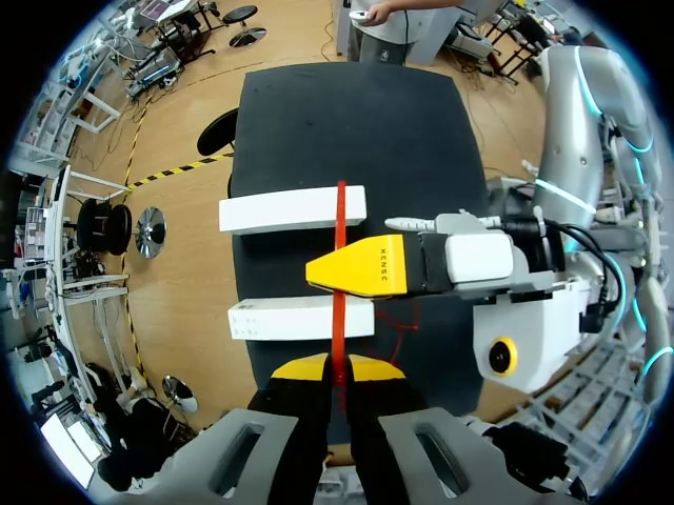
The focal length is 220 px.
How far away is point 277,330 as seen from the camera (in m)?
0.388

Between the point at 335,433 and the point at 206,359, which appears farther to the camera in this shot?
the point at 206,359

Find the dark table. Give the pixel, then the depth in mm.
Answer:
(348, 117), 493 mm

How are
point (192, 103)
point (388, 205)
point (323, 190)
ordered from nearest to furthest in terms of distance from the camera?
point (323, 190)
point (388, 205)
point (192, 103)

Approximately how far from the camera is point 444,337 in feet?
1.733

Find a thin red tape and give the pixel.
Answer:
(339, 225)

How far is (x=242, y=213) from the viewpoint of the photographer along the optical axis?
37.8 cm

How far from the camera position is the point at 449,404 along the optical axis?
1.769ft

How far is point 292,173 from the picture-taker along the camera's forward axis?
491 millimetres

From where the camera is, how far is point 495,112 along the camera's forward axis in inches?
52.97

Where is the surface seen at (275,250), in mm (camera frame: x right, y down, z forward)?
(-152, -21, 494)

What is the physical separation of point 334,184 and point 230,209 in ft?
0.796

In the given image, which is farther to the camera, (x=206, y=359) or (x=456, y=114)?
(x=206, y=359)

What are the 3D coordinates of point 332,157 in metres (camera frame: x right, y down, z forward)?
(-0.024, -0.247, 0.495)

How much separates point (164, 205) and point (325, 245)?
1.448 m

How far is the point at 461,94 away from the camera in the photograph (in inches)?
52.21

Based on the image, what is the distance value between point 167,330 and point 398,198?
5.646ft

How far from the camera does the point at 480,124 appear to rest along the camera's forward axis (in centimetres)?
134.1

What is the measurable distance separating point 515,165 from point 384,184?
1.760 meters
